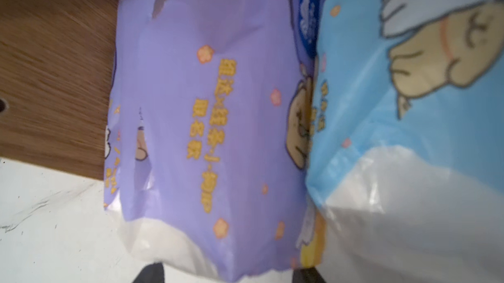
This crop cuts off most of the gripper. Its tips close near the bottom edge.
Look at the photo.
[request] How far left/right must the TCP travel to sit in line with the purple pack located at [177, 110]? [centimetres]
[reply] 1.9 centimetres to the left
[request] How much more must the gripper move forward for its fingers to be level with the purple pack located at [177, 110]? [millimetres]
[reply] 20 millimetres
